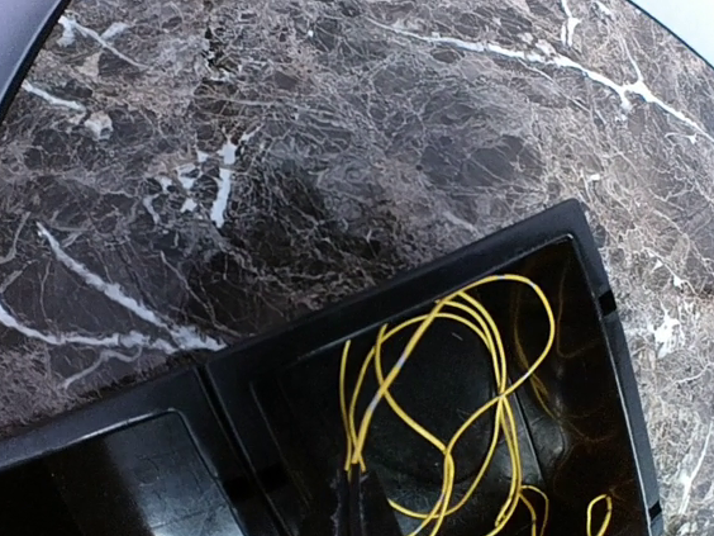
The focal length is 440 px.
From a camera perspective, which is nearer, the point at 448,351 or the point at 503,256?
the point at 503,256

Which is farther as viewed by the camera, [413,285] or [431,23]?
[431,23]

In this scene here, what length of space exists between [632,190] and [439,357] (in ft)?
0.531

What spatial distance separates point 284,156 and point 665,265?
235mm

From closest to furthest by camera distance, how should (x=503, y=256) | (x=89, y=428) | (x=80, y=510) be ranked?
1. (x=89, y=428)
2. (x=503, y=256)
3. (x=80, y=510)

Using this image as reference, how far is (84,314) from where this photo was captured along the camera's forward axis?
0.545 feet

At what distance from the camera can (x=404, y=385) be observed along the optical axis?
7.21 inches

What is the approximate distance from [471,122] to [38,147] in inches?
8.61

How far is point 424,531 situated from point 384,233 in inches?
5.51

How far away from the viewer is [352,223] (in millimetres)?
192

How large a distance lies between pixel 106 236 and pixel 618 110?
298 millimetres

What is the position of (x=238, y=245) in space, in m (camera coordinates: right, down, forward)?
(-0.051, -0.010, 0.182)

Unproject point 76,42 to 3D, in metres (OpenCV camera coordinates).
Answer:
(-0.147, -0.119, 0.174)

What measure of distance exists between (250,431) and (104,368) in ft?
0.350

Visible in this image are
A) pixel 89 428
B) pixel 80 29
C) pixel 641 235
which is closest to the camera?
pixel 89 428

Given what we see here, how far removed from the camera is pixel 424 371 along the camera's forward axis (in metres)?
0.185

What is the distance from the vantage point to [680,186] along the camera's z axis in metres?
0.237

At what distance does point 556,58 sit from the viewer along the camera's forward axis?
0.225 metres

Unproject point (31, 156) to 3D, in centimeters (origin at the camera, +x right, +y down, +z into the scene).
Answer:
(-15.9, -5.4, 16.6)

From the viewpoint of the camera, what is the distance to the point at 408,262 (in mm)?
195

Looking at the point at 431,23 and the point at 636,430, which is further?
the point at 431,23

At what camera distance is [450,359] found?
18.7cm

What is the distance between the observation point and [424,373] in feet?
0.606
